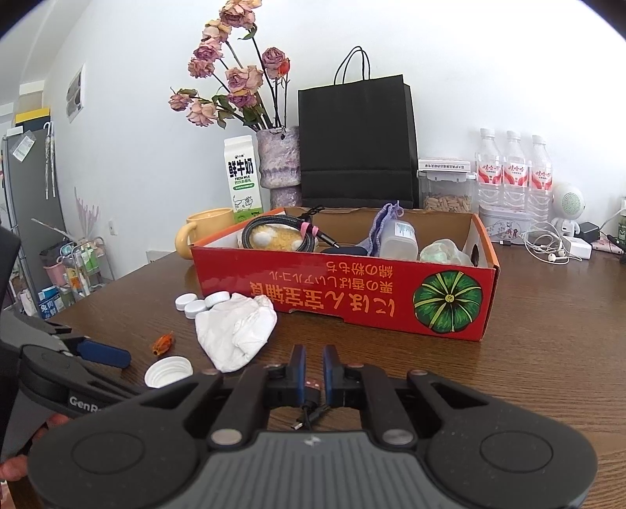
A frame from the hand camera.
Along the camera's viewing axis, the spot at pixel (337, 132) is 561 mm out.
For the spot at pixel (472, 399) versus the spot at pixel (280, 203), closer to the camera is the spot at pixel (472, 399).
From where the picture was taken, the spot at pixel (103, 329) is about 298 mm away.
